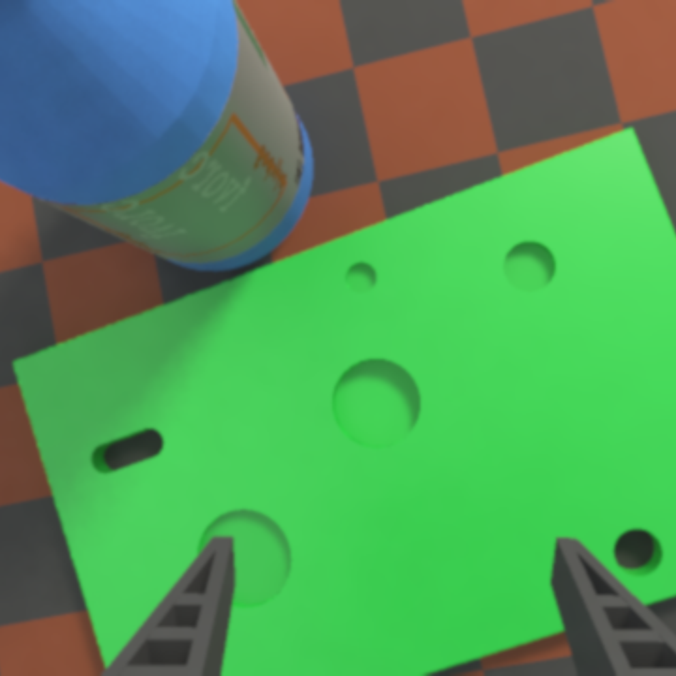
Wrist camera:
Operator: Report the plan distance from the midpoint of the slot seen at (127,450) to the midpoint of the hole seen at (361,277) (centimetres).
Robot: 8.4 cm
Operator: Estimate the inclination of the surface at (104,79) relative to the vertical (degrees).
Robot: 31 deg
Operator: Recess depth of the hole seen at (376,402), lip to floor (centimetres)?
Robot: 0.6 cm
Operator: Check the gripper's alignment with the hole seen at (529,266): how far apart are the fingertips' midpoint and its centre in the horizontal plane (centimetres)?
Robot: 7.4 cm
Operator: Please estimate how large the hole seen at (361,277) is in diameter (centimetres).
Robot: 0.9 cm
